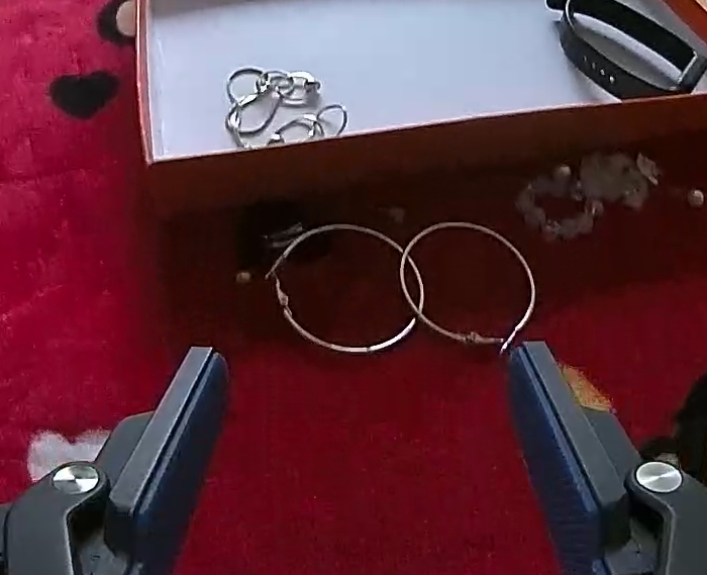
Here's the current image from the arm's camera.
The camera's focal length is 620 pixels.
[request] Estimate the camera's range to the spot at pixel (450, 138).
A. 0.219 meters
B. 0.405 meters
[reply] A
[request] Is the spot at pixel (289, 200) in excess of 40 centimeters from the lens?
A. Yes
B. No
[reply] B
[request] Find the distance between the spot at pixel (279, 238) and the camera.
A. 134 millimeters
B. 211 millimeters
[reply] B
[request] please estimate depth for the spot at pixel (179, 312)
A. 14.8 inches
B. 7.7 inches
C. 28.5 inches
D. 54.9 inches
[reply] B
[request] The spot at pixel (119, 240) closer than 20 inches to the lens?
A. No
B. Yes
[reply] B
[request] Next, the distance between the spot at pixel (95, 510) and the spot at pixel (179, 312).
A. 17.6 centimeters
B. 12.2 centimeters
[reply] B
